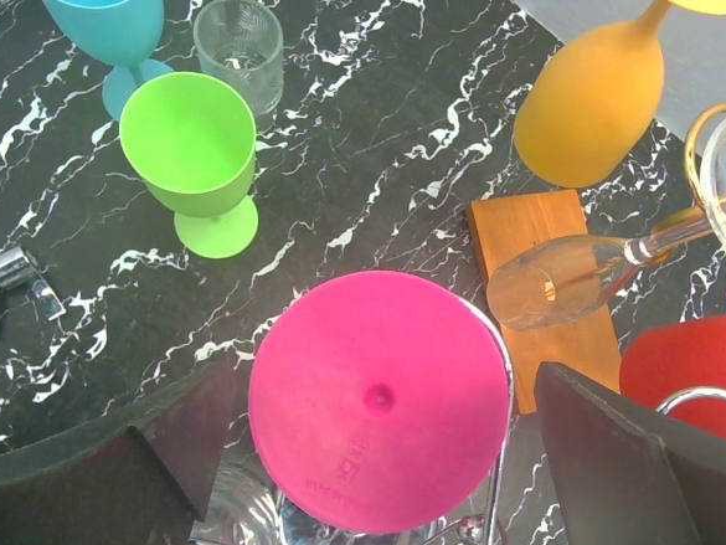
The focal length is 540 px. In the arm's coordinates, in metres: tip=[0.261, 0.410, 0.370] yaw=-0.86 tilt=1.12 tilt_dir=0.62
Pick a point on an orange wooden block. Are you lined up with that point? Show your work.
Orange wooden block: at (515, 222)
Going straight down, the gripper lands at: (377, 376)
Gap right in the picture ≈ 0.193 m
Gap up in the picture ≈ 0.187 m
Picture right, in the arm's axes = (cos(yaw), sin(yaw)) = (cos(-0.86), sin(-0.86)) = (0.652, -0.758)
Picture up, in the arm's axes = (-sin(yaw), cos(yaw)) = (0.758, 0.652)
Move = gap right · picture right + gap up · picture up = 0.193 · (0.652, -0.758) + 0.187 · (0.758, 0.652) = (0.268, -0.024) m
Goal = tip + move = (0.261, 0.410) + (0.268, -0.024) = (0.529, 0.386) m
Length of the move = √(0.268² + (-0.024)²) = 0.269 m
Lined up (within 0.02 m)? 0.269 ≥ 0.02, so no
